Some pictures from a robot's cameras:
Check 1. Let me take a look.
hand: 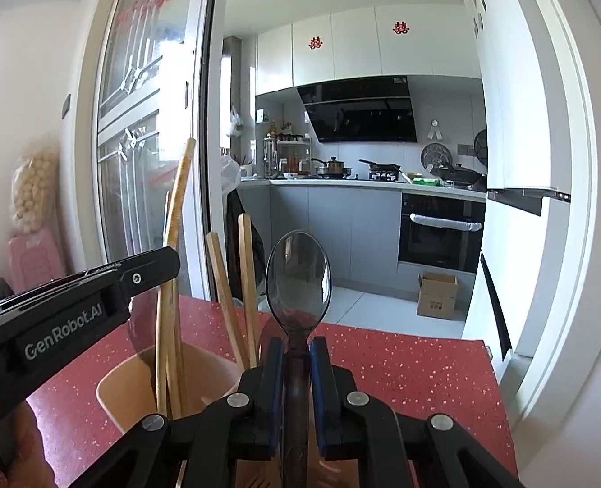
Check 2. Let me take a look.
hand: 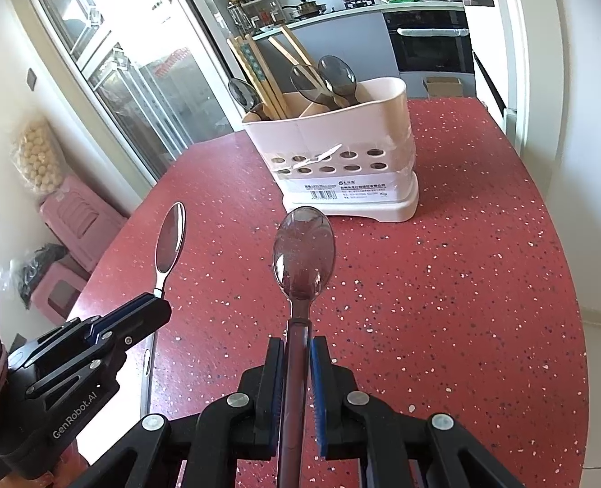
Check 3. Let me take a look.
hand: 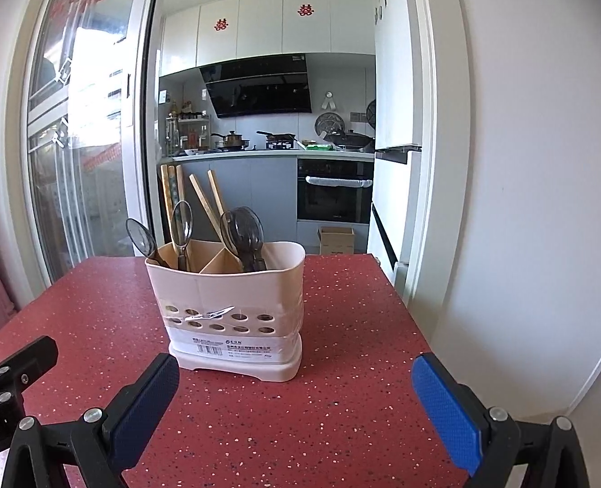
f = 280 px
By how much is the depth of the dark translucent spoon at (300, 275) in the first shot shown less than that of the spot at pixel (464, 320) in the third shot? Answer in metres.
0.344 m

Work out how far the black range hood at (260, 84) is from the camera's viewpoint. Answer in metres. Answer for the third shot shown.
2.081 m

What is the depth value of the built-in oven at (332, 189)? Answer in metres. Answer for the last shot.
1.907 m

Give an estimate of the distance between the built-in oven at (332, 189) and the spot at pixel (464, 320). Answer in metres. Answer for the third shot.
1.524 m

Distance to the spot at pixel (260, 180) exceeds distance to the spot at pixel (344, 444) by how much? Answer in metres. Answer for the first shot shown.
2.018 m

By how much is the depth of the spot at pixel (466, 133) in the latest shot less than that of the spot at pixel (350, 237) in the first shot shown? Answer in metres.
1.502 m

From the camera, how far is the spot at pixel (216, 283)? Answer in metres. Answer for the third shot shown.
0.227 m

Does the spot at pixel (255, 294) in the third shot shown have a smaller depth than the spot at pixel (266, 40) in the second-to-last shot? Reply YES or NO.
YES

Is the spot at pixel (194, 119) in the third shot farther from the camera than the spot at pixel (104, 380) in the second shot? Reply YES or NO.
YES

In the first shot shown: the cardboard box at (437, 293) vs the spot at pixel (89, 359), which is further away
the cardboard box at (437, 293)

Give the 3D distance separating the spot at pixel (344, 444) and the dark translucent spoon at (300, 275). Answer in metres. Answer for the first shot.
0.089 m

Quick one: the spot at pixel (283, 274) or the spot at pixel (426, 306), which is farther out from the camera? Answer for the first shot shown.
the spot at pixel (426, 306)

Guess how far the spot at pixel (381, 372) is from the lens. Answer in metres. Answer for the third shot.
0.275 m

